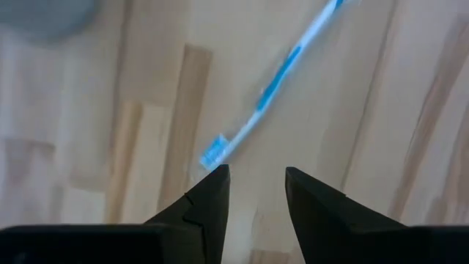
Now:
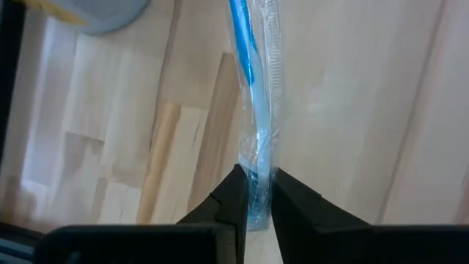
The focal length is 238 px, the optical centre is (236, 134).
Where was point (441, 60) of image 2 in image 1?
[390, 57]
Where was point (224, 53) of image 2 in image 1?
[187, 46]
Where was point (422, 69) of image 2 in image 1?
[375, 65]
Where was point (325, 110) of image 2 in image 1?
[290, 105]
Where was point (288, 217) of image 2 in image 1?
on the gripper
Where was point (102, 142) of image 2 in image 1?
[53, 147]
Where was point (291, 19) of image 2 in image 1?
[256, 12]
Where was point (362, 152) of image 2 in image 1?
[322, 144]
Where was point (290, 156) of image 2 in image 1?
[257, 151]
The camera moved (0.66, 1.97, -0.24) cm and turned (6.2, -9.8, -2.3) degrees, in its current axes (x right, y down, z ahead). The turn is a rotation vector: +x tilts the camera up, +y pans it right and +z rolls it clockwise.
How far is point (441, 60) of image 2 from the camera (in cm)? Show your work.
Match in image 1: (390, 57)
Lens distortion: small
With the camera's turn undone = (390, 57) rotated by (-6.2, 9.8, 2.3) degrees = (453, 84)
Shift in y = 84 - 60 = 24 px
Pixels from centre = 84 - 134 = -50 px
Depth = (focal length * move down - pixels from centre * move ahead) / shift = (238 * 1.97 - (-50) * (-0.24)) / 24 = (468.86 - 12) / 24 = 456.86 / 24 = 19.0 cm
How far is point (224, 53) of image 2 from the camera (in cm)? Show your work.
Match in image 1: (187, 46)
Lens distortion: small
With the camera's turn undone = (187, 46) rotated by (-6.2, 9.8, 2.3) degrees = (232, 75)
Shift in y = 75 - 53 = 22 px
Pixels from centre = 75 - 134 = -59 px
Depth = (focal length * move down - pixels from centre * move ahead) / shift = (238 * 1.97 - (-59) * (-0.24)) / 22 = (468.86 - 14.16) / 22 = 454.7 / 22 = 20.7 cm
